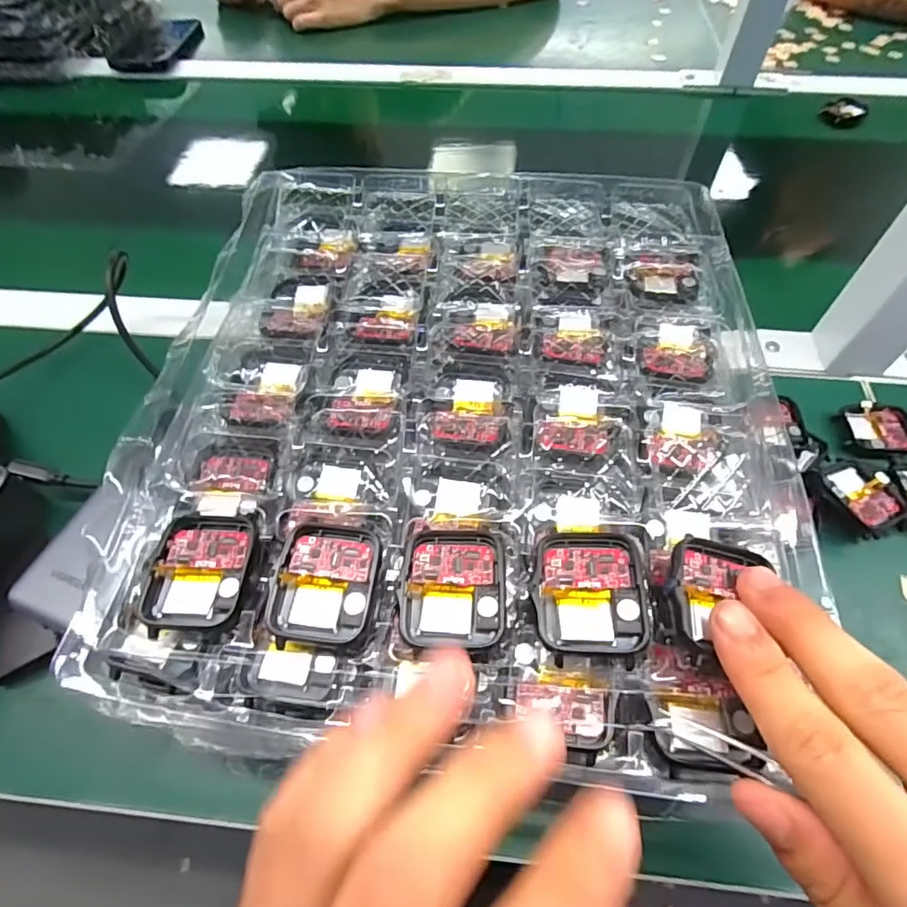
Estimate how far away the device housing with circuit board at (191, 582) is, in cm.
20.0
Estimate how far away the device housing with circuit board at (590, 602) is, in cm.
19.0
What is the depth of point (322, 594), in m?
0.19
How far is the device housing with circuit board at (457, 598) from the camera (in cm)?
19.2
